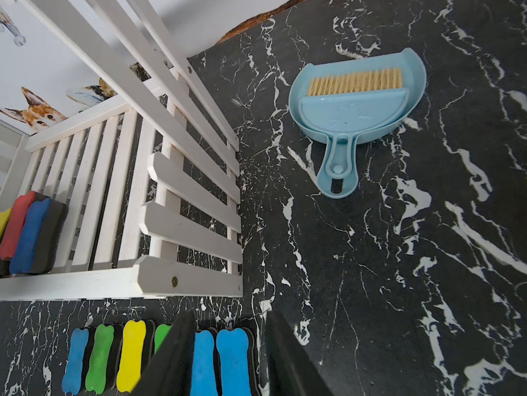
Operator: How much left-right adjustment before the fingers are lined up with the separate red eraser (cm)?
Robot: 23.2 to the left
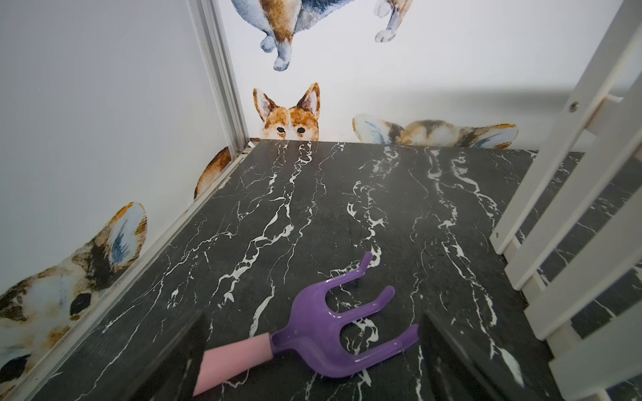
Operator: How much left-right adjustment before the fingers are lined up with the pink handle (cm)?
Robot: 6.1 to the left
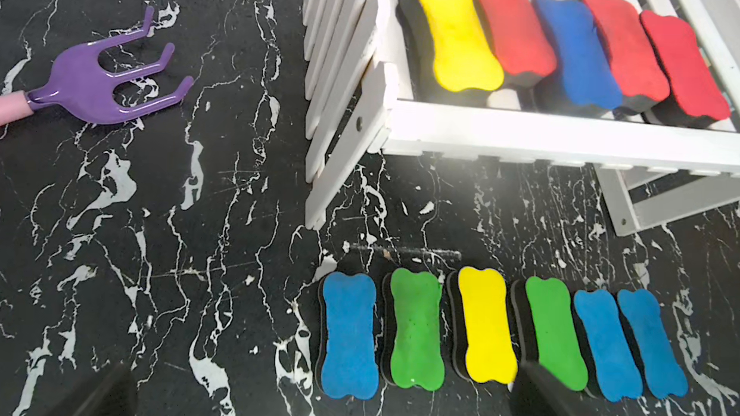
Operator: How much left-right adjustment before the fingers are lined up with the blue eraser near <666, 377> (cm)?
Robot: 25.1 to the right
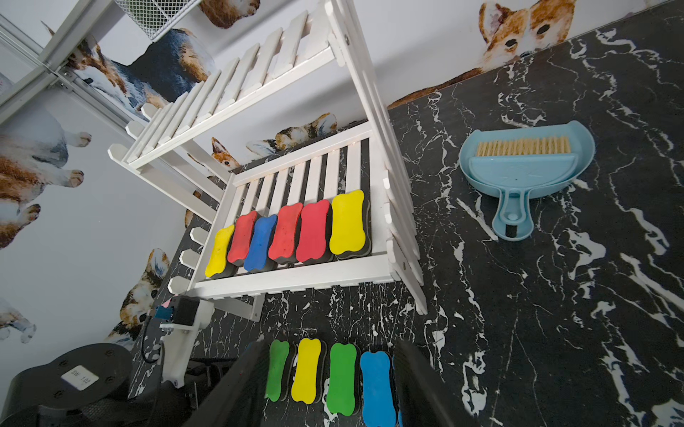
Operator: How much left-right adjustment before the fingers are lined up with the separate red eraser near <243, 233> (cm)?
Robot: 12.1 to the left
